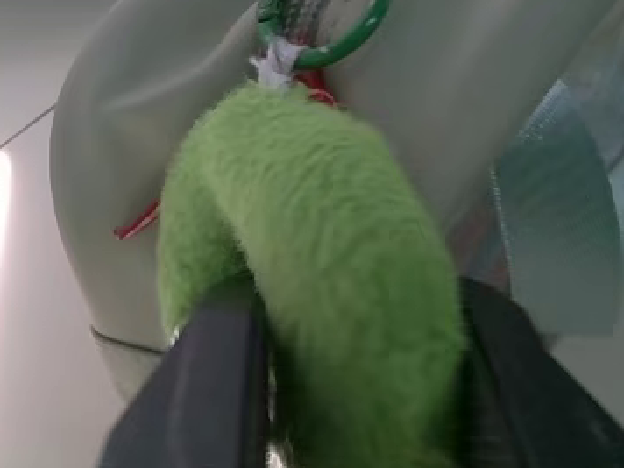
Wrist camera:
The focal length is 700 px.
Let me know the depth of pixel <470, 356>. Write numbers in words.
Seven centimetres
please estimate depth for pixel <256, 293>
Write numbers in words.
Eight centimetres
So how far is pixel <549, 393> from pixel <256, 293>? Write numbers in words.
Three centimetres
